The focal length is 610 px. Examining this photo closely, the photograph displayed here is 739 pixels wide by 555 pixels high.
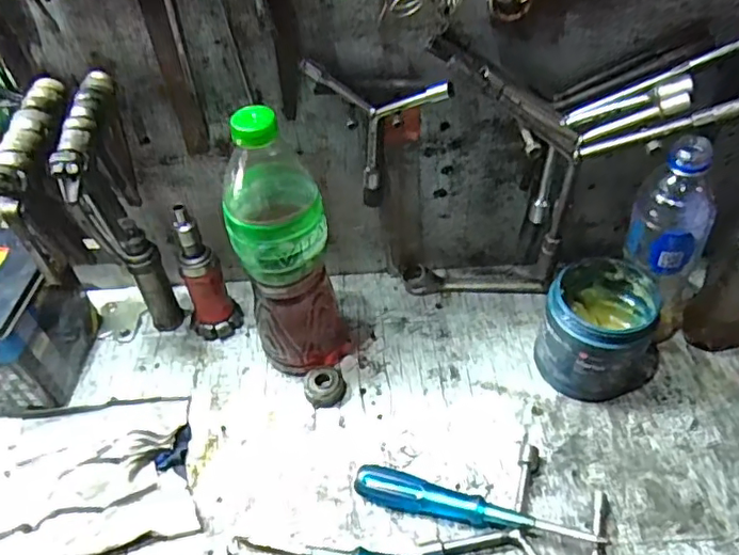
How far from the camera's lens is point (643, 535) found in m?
0.485

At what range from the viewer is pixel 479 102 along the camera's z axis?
528mm

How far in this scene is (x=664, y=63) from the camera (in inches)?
18.70

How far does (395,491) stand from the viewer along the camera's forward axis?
19.40 inches

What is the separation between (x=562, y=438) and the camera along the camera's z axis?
544 millimetres

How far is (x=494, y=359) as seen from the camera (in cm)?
60.2

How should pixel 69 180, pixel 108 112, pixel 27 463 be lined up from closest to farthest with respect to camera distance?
pixel 69 180 → pixel 108 112 → pixel 27 463

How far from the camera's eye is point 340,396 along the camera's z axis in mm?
579

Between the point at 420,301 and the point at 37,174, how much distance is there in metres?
0.375

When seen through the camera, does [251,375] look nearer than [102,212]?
No

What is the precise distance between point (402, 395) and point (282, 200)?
21.4cm

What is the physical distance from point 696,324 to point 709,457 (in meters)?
0.128

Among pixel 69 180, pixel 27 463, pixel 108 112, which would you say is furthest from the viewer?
pixel 27 463

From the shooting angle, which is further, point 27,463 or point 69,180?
point 27,463

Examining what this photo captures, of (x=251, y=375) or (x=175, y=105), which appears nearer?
(x=175, y=105)

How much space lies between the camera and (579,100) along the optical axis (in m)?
0.503

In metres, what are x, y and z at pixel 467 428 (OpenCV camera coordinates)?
(0.089, 0.136, 0.555)

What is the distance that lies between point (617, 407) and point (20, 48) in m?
0.581

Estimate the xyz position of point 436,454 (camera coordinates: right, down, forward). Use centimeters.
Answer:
(5.9, 15.5, 53.9)

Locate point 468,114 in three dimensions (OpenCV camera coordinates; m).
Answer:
(0.087, -0.142, 0.536)

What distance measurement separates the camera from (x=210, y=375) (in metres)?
0.605

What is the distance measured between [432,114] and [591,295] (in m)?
0.228

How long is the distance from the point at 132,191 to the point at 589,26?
39.9 centimetres
